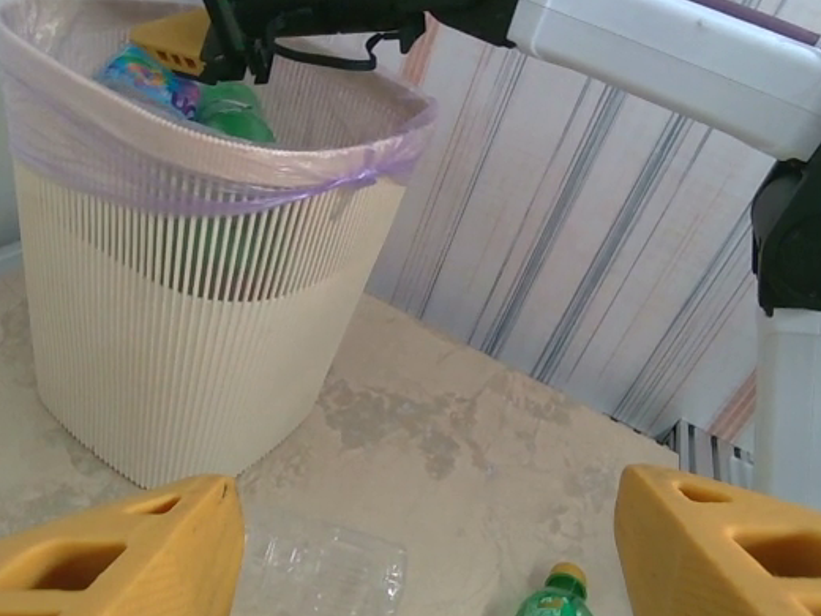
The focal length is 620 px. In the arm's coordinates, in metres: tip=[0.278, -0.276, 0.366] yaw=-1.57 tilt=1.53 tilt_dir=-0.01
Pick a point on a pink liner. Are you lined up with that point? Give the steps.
Pink liner: at (157, 157)
Where the gripper would land if it went straight down: below the image
Offset right in the image ≈ -0.122 m
Offset up in the image ≈ 0.229 m
Image right, in the arm's axes = (cos(yaw), sin(yaw)) = (cos(-1.57), sin(-1.57)) = (0.001, -1.000)
Image up, in the arm's axes = (-sin(yaw), cos(yaw)) = (1.000, 0.001)
Move = offset right × image right + offset up × image up = -0.122 × (0.001, -1.000) + 0.229 × (1.000, 0.001) = (0.229, 0.122) m
Target = tip + move = (0.278, -0.276) + (0.229, 0.122) = (0.507, -0.154) m
Distance to move = √(0.229² + 0.122²) = 0.259 m
Lined up (within 0.02 m)? 0.259 ≥ 0.02, so no
